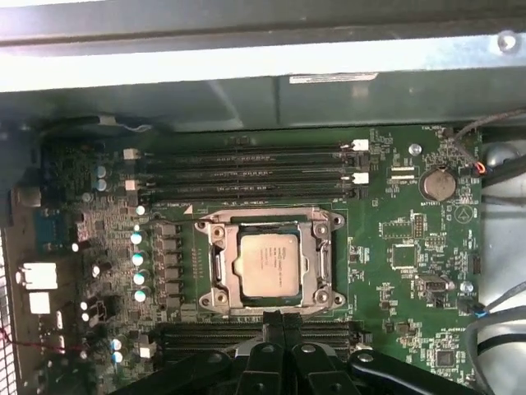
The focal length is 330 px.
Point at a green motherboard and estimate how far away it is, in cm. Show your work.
Position in the image: (391, 192)
Edge pixels: (83, 263), (479, 252)
Size in pixels = sqrt((479 - 83)^2 + (263 - 252)^2) = 396 px
True size: about 28.4 cm
Distance from the camera = focal length * true size / size in pixels = 330 * 28.4 / 396 = 23.7 cm
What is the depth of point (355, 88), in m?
0.132
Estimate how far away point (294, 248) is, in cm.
22.1
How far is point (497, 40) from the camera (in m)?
0.071
